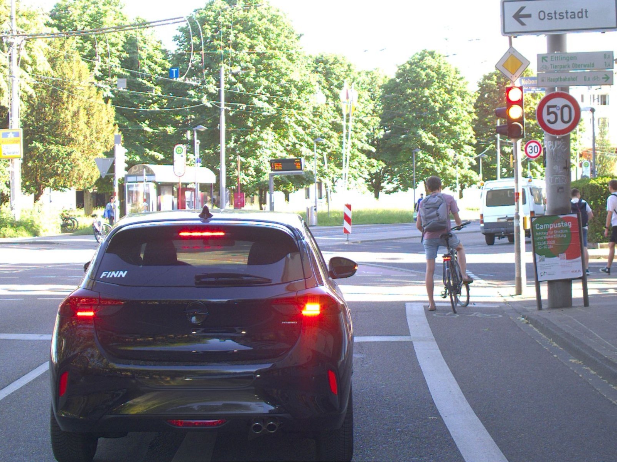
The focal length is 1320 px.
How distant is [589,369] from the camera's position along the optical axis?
11.9 meters

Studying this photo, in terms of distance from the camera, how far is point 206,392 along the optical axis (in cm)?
689

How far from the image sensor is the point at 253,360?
6.96m

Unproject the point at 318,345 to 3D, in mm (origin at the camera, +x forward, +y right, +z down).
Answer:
(7059, 53, 606)

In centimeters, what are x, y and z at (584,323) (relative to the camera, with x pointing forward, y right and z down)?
(1496, 311, 105)

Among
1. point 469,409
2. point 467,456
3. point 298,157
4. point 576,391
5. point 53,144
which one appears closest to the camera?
point 467,456

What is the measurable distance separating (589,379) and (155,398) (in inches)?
212

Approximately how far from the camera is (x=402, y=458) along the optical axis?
801 centimetres

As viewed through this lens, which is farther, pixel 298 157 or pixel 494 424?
pixel 298 157

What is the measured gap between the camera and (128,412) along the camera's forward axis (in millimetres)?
6893

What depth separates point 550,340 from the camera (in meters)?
14.4

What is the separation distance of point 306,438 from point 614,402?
3.49 m

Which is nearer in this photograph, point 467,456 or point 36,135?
point 467,456

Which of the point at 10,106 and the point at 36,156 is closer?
the point at 36,156

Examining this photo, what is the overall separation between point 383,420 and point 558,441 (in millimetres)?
1322

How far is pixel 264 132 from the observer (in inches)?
3017

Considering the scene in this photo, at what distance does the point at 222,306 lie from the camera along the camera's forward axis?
6896 mm

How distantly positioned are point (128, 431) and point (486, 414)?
3.40 meters

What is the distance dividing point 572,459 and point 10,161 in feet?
183

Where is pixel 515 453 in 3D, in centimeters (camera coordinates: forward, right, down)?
(805, 125, 134)

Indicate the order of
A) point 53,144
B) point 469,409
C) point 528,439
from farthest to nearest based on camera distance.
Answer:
point 53,144 > point 469,409 > point 528,439

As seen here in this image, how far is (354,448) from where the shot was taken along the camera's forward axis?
7236mm

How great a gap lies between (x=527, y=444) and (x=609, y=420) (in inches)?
46.0
